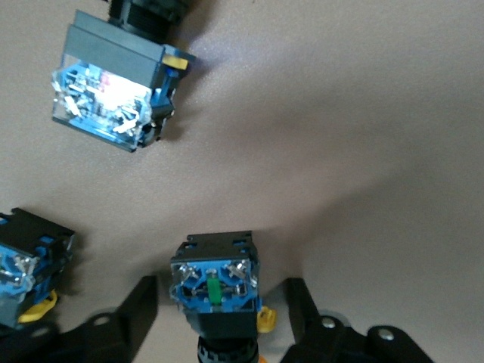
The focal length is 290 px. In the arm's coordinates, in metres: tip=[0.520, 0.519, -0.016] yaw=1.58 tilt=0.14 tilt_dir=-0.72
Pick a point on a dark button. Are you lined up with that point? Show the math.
Dark button: pixel (215, 283)
Spot straight below the gripper: (224, 289)
Error right in the picture ≈ 0.003 m
Error up in the picture ≈ 0.029 m
Picture right, in the arm's axes = (cos(yaw), sin(yaw)) = (cos(1.58), sin(1.58)) = (-0.009, 1.000)
Picture up, in the arm's axes = (-sin(yaw), cos(yaw)) = (-1.000, -0.009)
Move = error right × picture right + error up × picture up = 0.003 × (-0.009, 1.000) + 0.029 × (-1.000, -0.009) = (-0.029, 0.003) m
New position = tip + move = (0.520, 0.519) + (-0.029, 0.003) = (0.491, 0.522) m
Length of the move = √((-0.029)² + 0.003²) = 0.029 m
Lined up (within 0.02 m)? 0.029 ≥ 0.02, so no
